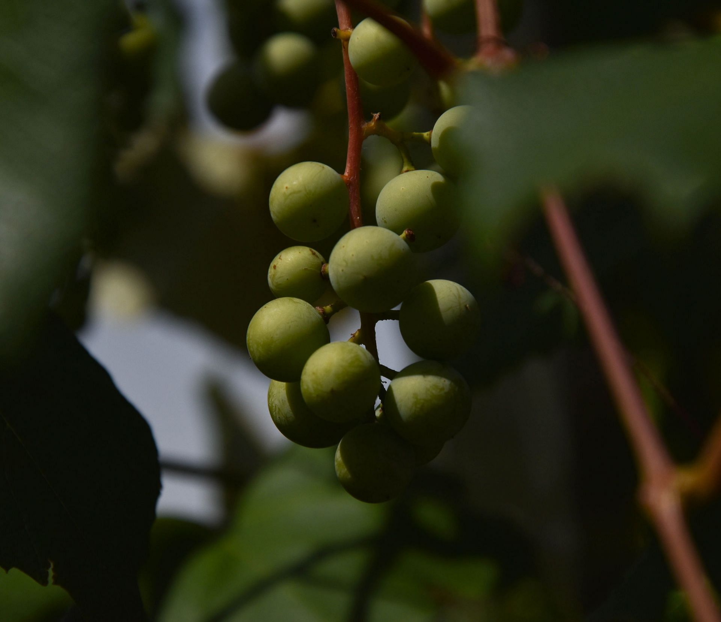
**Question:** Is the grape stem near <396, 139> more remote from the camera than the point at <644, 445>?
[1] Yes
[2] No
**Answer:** 1

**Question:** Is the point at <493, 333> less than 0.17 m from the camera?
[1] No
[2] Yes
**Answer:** 1

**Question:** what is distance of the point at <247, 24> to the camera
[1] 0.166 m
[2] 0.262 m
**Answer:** 2

